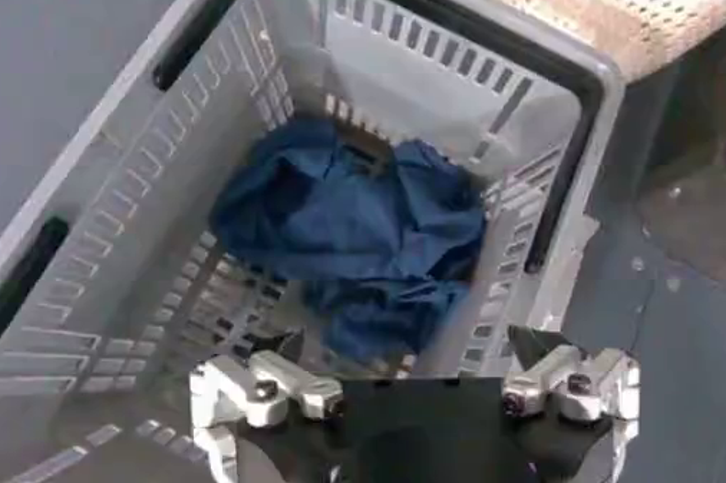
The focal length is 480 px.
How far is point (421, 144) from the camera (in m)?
0.496
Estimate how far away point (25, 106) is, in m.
0.529
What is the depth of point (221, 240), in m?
0.471
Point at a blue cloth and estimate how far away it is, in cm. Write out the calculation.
Pixel: (347, 230)
Edges: (304, 295), (416, 141)
Apparent size = √((416 − 304)² + (295 − 141)²) = 190 px
Physical size ≈ 19.7 cm
Distance = focal length × physical size / apparent size = 480 × 19.7 / 190 = 49.8 cm
